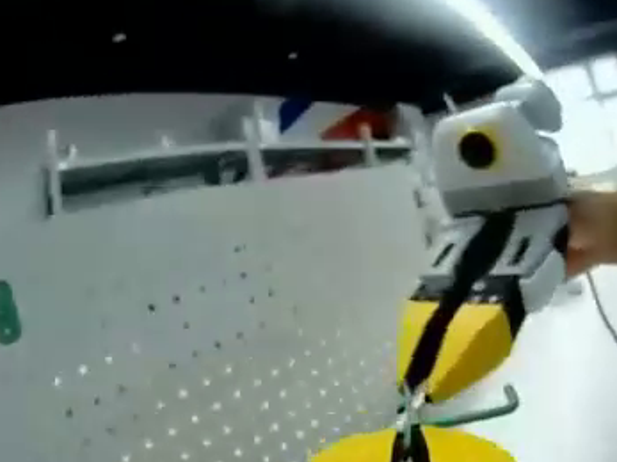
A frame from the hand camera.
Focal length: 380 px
Operator: I need to know which is nearer the camera, point <185, 178> or point <381, 459>. Return JSON.
Robot: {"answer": "point <381, 459>"}
Operator: camera distance: point <532, 70> less than point <292, 237>? Return JSON.
Robot: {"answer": false}
Operator: What distance is there between point <136, 244> and point <292, 237> in m? Return JSON.
Robot: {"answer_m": 0.18}
Operator: how far between point <532, 70> and point <185, 178>
[m] Return JSON.
Robot: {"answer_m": 4.47}
Operator: Estimate the real-world distance between point <381, 459> and point <553, 80>. [m] Return JSON.
Robot: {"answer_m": 5.49}
Operator: Of point <136, 244> and point <553, 80>, which lies nearer to the camera? Return JSON.
Robot: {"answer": "point <136, 244>"}
